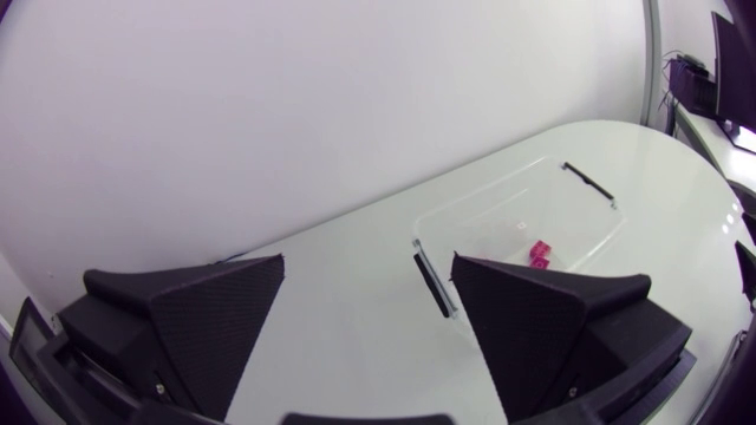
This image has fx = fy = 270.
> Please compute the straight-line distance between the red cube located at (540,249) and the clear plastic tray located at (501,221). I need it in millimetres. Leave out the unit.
117
